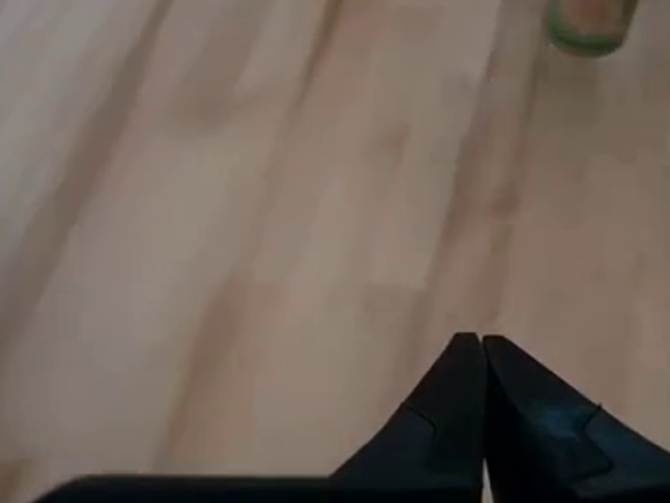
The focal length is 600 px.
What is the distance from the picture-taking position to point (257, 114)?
0.48 metres

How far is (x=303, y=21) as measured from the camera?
0.51 meters

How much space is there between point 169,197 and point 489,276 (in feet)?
0.77

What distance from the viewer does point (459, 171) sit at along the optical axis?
44.5cm

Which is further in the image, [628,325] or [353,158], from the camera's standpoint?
[353,158]

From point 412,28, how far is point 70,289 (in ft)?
1.08

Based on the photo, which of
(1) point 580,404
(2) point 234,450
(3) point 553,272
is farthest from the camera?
(3) point 553,272

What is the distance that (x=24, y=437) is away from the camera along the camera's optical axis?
38.6cm

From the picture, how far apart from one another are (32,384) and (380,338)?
8.56 inches

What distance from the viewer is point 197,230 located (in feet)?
1.44

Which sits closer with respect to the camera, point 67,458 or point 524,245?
point 67,458

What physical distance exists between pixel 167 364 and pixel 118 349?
0.03 m

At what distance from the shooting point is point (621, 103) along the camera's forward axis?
0.46 m

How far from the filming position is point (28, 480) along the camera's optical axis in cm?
37.6

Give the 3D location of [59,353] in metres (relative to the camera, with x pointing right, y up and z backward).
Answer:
(-0.171, -0.065, -0.407)

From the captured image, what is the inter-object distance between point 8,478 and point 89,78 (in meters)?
0.29

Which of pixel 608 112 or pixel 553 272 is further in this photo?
pixel 608 112

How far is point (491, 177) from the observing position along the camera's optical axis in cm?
44.1

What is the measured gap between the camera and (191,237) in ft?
1.43

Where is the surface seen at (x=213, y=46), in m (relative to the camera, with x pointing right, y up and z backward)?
(-0.095, 0.165, -0.506)

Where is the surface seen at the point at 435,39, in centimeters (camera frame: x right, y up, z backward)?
(8.6, 17.9, -49.8)

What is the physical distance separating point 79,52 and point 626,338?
47.1 cm

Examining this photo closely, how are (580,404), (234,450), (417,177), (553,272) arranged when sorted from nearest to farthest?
(580,404), (234,450), (553,272), (417,177)
